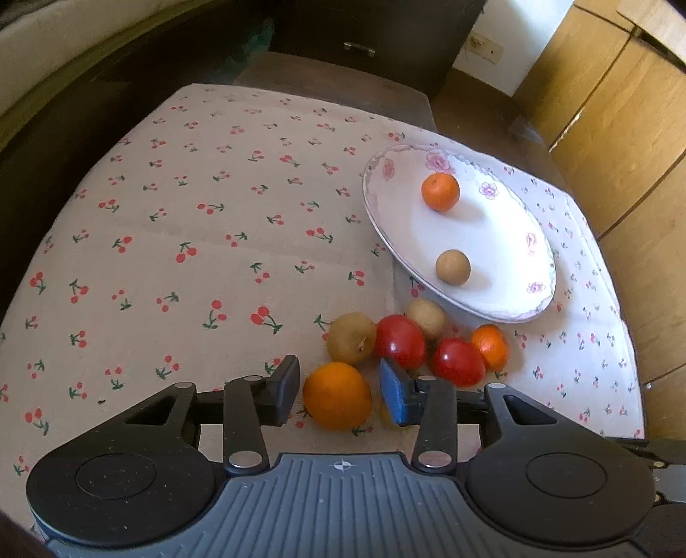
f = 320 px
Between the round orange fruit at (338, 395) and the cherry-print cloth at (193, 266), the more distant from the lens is the cherry-print cloth.
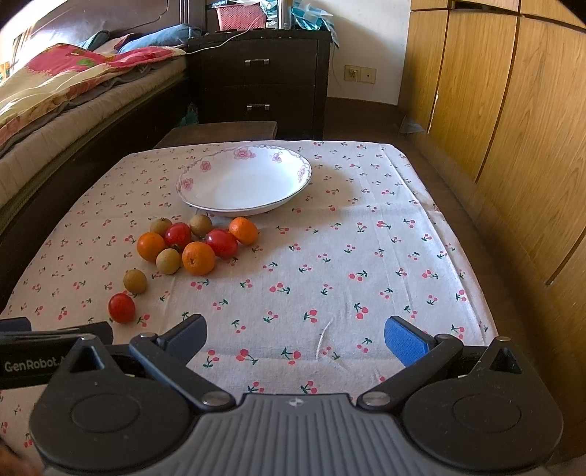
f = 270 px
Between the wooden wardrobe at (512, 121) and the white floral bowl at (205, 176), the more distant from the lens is the wooden wardrobe.
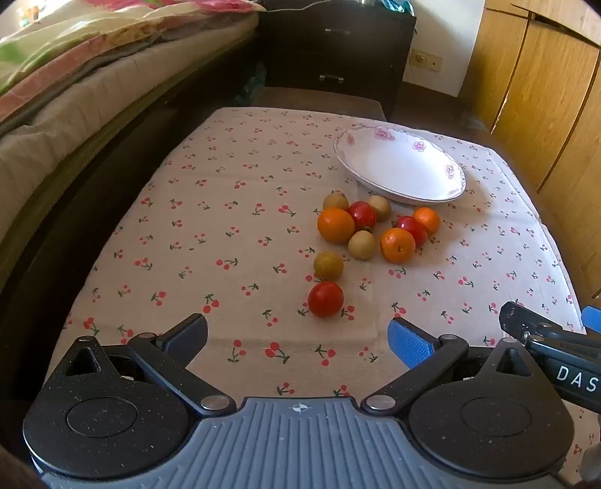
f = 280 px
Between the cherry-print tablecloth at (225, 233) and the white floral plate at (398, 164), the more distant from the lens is the white floral plate.
